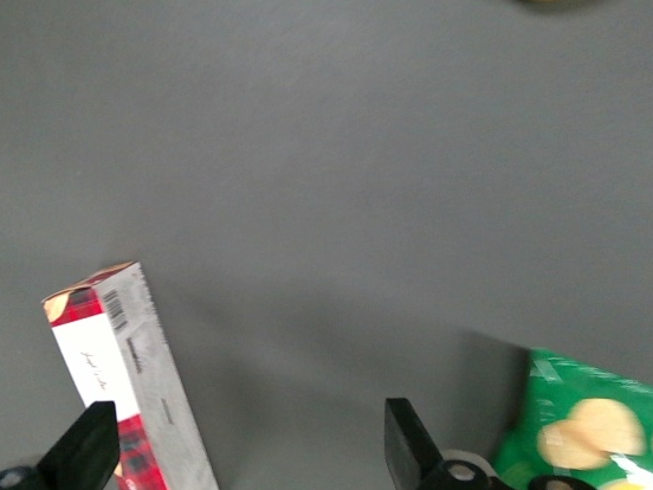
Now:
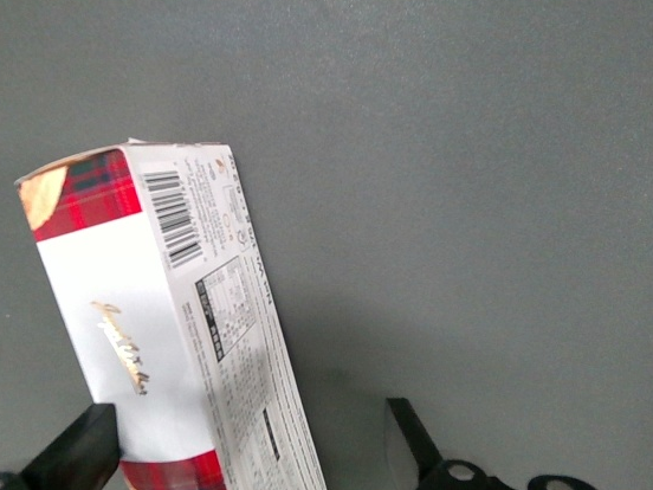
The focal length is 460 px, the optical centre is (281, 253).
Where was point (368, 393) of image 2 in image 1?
[202, 389]
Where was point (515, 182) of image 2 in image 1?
[263, 284]
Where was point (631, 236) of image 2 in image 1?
[324, 310]
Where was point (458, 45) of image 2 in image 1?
[228, 218]
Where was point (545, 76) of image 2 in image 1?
[272, 233]
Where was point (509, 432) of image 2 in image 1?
[276, 409]
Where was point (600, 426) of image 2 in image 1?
[321, 406]
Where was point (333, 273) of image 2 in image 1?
[178, 328]
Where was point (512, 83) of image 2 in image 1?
[257, 236]
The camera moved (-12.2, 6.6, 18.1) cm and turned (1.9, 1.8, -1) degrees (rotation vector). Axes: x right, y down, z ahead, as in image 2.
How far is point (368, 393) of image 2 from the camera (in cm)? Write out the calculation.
In image 1: (202, 389)
Lens distortion: small
With the camera's turn undone = (202, 389) rotated by (-1.9, -1.8, 1) degrees = (184, 405)
Shift in x = 184 − 368 = -184 px
Pixels from centre = 184 − 281 = -97 px
Depth = (focal length × move right − pixels from centre × move ahead) ÷ shift = (460 × (-12.2) − (-97) × 18.1) ÷ (-184) = (-5612 − (-1755.7)) ÷ (-184) = -3856.3 ÷ (-184) = 21.0 cm
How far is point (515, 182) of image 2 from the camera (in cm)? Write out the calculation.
In image 1: (263, 284)
Lens distortion: small
With the camera's turn undone = (263, 284) rotated by (-1.9, -1.8, 1) degrees = (248, 299)
Shift in x = 248 − 515 = -267 px
Pixels from centre = 248 − 281 = -33 px
Depth = (focal length × move right − pixels from centre × move ahead) ÷ shift = (460 × (-12.2) − (-33) × 18.1) ÷ (-267) = (-5612 − (-597.3)) ÷ (-267) = -5014.7 ÷ (-267) = 18.8 cm
